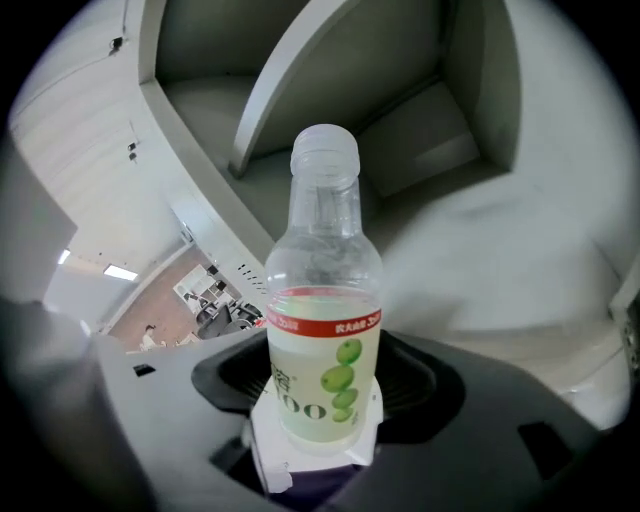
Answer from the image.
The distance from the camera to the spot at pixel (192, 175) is 108 millimetres.
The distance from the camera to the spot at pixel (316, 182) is 71 millimetres.
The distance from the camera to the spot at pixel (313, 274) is 62 millimetres.
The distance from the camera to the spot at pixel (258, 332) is 73 millimetres.
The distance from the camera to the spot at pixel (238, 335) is 66 millimetres.
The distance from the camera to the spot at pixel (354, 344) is 58 millimetres.
